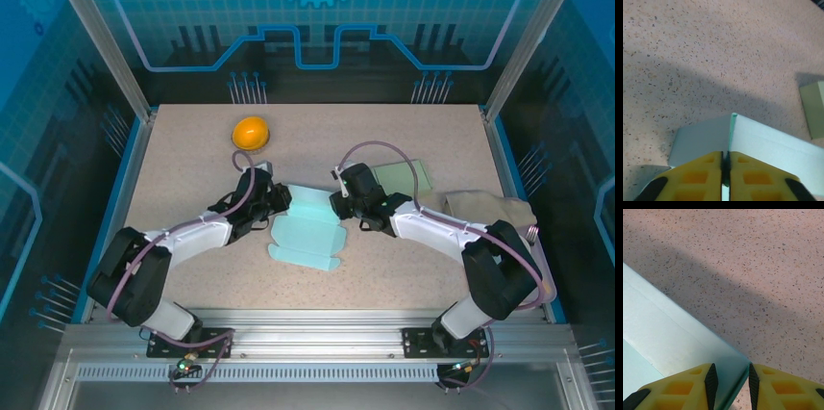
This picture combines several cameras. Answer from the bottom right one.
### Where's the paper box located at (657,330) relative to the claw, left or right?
Left

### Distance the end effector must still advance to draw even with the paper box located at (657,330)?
2.1 centimeters

